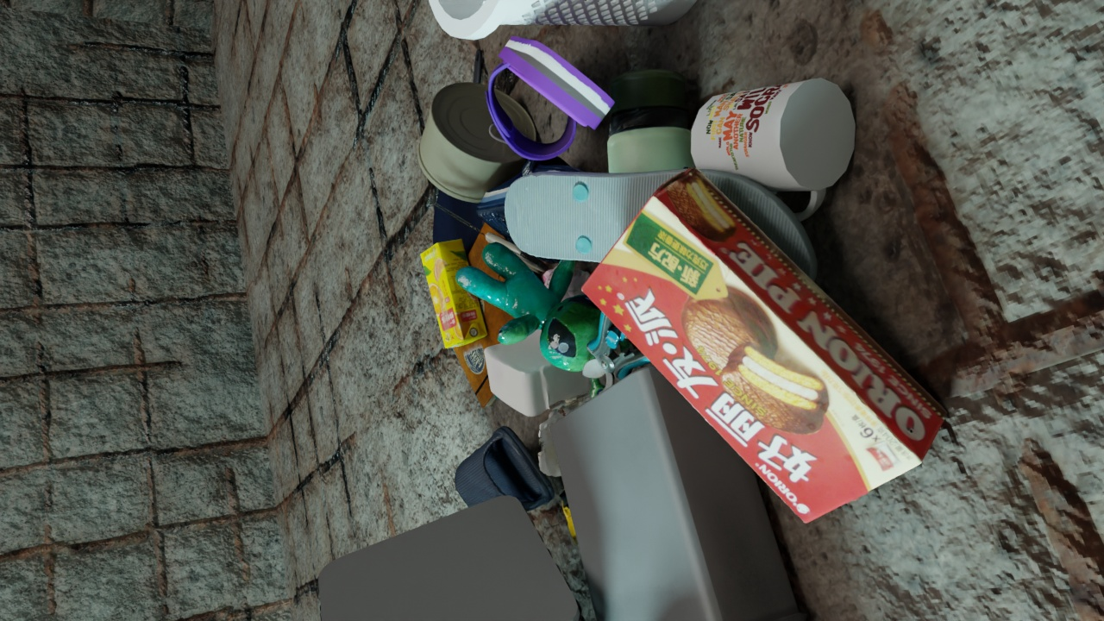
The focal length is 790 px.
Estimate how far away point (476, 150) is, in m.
0.902
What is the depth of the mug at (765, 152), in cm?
58.1
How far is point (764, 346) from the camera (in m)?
0.518
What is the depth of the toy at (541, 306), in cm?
78.9
